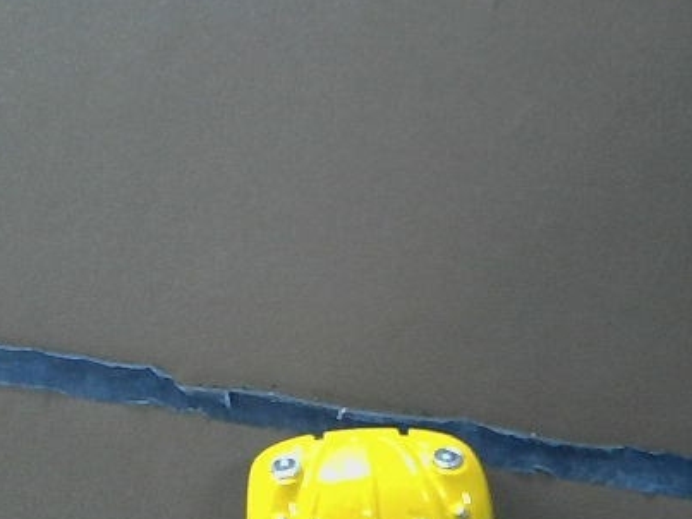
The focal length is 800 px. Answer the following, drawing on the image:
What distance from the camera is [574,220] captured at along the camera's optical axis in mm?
190

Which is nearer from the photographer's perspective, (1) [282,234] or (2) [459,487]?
(2) [459,487]

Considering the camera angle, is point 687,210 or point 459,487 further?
point 687,210

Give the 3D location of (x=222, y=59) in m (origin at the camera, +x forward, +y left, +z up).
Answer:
(0.189, 0.030, 0.048)

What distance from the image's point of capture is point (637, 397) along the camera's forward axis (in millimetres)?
188

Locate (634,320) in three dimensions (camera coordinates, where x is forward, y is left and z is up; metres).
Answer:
(0.189, -0.067, -0.014)

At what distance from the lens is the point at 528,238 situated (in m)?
0.190

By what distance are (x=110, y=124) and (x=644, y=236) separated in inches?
5.08

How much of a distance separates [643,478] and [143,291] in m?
0.122

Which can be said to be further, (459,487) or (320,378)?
(320,378)

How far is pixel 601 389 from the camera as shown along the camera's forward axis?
0.188m

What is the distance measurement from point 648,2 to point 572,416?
0.335ft

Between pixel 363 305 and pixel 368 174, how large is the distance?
1.21 inches

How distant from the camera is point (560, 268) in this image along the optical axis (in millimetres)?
189

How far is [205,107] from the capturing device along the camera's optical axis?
18.8 cm

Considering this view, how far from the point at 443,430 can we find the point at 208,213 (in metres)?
0.074

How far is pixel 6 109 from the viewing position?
0.186 meters

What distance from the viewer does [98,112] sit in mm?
187

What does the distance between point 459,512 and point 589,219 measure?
0.077 metres

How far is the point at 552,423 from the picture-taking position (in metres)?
0.187

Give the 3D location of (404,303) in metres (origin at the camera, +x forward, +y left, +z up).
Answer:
(0.187, -0.014, -0.010)
